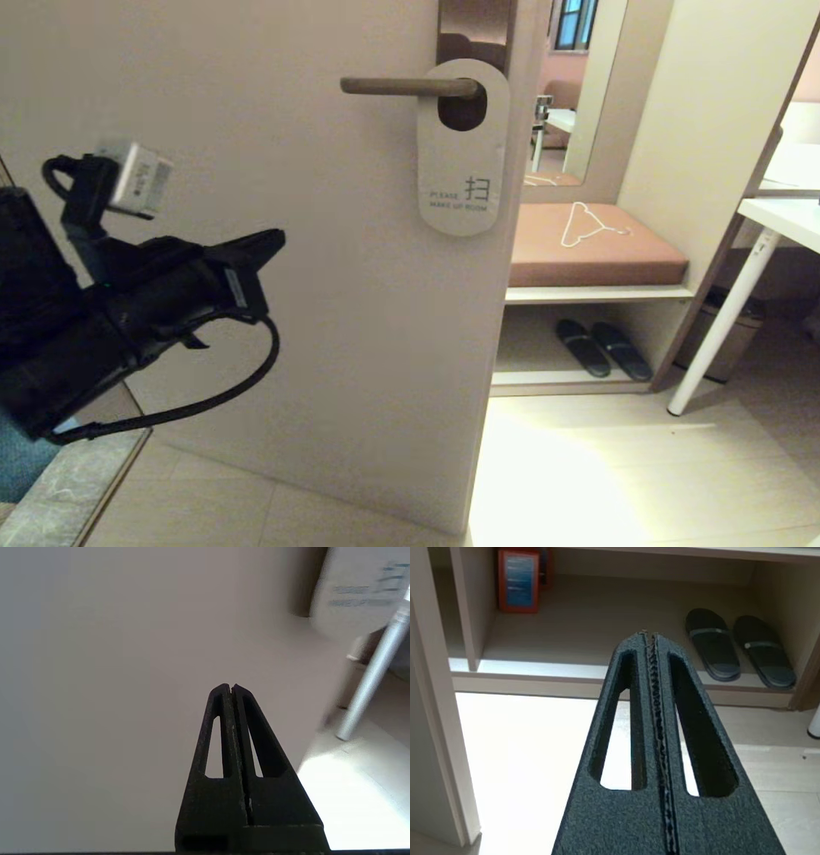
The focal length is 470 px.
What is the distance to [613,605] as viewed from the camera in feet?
4.418

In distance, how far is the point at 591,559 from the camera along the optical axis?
4.679 feet

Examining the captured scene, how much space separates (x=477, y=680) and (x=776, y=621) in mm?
793

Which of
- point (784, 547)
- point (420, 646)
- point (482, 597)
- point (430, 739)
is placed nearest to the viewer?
point (420, 646)

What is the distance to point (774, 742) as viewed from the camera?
108.5 centimetres

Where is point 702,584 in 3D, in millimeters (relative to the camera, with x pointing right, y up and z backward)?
(266, 362, -1444)

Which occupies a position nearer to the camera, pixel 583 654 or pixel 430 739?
pixel 430 739

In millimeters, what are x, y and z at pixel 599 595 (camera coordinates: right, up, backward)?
(-48, 311, -1372)

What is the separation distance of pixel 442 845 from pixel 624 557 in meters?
0.954

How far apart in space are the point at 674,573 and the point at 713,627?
296 millimetres

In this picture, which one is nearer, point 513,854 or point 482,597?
point 513,854

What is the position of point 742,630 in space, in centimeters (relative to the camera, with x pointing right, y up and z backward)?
(33.6, 19.1, -125.8)

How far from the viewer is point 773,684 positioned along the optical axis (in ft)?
3.728

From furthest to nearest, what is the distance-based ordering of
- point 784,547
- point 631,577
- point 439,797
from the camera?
1. point 631,577
2. point 784,547
3. point 439,797

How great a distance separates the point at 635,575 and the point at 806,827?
87.7 centimetres

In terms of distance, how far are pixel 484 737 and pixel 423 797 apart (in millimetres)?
283

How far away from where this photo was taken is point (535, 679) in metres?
1.133

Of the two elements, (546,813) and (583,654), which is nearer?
(546,813)

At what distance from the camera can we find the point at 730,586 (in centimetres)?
144.1

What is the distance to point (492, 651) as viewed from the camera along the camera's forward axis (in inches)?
46.04

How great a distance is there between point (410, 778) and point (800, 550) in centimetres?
82.0

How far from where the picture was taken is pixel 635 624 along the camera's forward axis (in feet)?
4.209

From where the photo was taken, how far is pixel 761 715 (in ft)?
3.754
